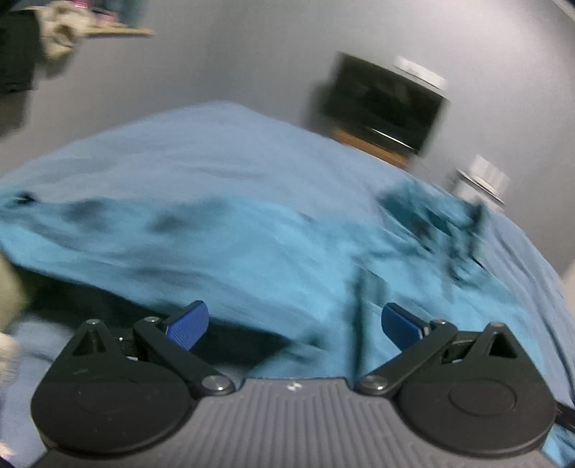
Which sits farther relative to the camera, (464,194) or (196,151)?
(464,194)

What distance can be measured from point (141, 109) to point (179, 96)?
42.7 centimetres

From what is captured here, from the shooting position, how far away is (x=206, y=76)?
2.081 metres

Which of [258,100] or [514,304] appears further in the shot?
[258,100]

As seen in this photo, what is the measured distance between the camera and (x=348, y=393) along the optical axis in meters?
0.056

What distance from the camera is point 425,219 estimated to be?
612mm

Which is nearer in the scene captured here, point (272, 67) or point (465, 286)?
point (465, 286)

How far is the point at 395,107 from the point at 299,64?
843 millimetres

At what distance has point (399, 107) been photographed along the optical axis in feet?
5.550

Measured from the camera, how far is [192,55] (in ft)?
5.824

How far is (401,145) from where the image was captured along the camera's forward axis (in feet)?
5.999

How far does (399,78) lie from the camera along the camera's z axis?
1.589 metres

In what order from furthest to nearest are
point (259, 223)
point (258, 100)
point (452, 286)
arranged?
1. point (258, 100)
2. point (452, 286)
3. point (259, 223)

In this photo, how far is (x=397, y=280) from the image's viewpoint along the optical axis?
1.666 feet

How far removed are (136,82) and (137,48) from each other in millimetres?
264

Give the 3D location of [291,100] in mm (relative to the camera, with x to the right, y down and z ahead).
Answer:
(9, -1131, 2014)

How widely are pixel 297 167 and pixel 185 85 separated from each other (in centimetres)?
186.3

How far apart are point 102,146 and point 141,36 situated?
4.785 ft

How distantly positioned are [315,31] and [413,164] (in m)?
1.352

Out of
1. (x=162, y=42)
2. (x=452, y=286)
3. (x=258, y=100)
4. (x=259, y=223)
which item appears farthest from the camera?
(x=258, y=100)

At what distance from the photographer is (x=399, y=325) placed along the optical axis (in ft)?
0.377

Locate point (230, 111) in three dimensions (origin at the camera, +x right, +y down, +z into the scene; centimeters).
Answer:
(-25.3, -54.0, 103.2)

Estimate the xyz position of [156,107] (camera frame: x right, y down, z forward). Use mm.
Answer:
(-1067, -1040, 1770)
